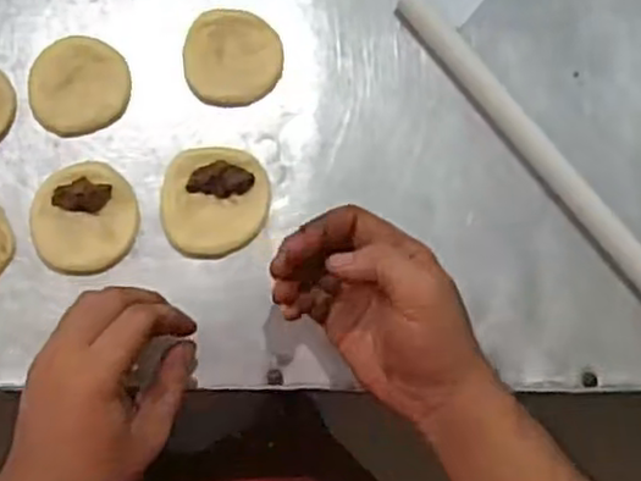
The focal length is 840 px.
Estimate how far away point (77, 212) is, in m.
0.554
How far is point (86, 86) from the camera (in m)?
0.566
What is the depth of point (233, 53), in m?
0.573
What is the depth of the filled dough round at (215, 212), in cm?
56.2
